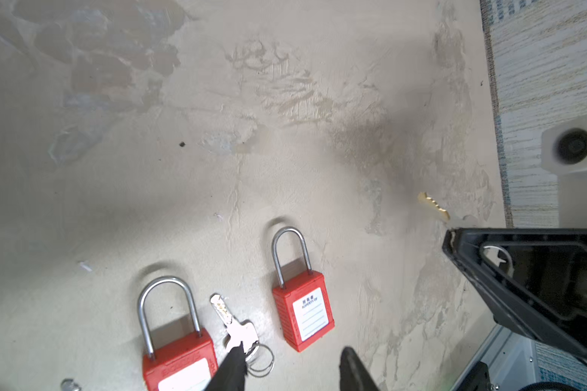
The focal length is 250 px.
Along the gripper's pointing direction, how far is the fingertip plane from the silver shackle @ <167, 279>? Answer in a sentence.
Projected onto the approach axis, the distance from the fingertips to the silver shackle @ <167, 279> comes to 61 millimeters.

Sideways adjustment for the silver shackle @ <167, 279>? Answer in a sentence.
To be in line with the silver shackle @ <167, 279>, the fingertips should slide 74 millimeters to the left.

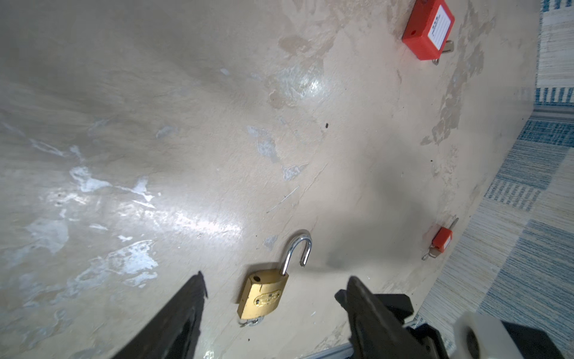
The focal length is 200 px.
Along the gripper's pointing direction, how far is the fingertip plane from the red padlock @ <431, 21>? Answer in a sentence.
Projected onto the approach axis, the distance from the fingertips to the red padlock @ <431, 21> comes to 170 millimeters.

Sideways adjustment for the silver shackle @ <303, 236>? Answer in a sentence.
To be in line with the silver shackle @ <303, 236>, the fingertips should slide 34 millimeters to the right.

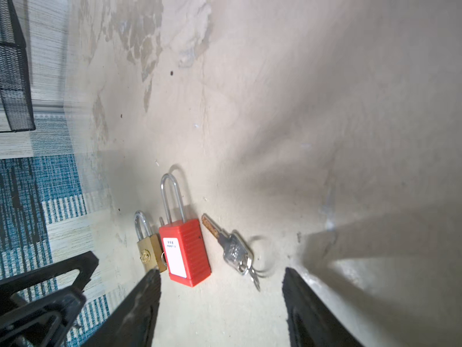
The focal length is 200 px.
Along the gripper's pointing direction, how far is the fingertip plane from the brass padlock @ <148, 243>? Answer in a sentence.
Projected onto the approach axis, the distance from the fingertips to the brass padlock @ <148, 243> comes to 101 millimeters.

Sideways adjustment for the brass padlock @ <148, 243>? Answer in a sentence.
To be in line with the brass padlock @ <148, 243>, the fingertips should slide 80 millimeters to the left.

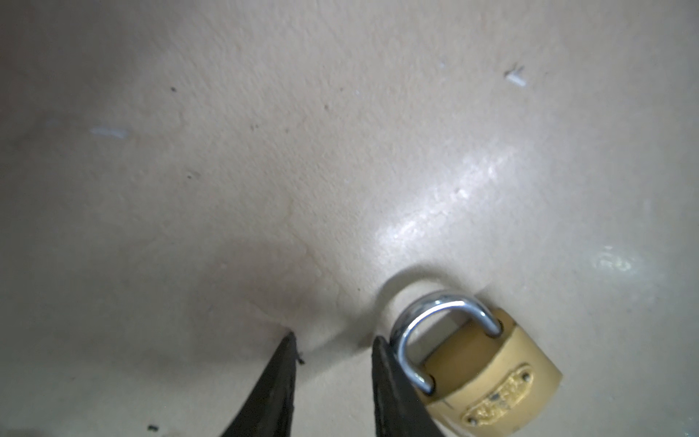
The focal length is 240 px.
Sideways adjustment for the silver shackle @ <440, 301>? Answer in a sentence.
To be in line with the silver shackle @ <440, 301>, the fingertips should slide 38 millimeters to the right.

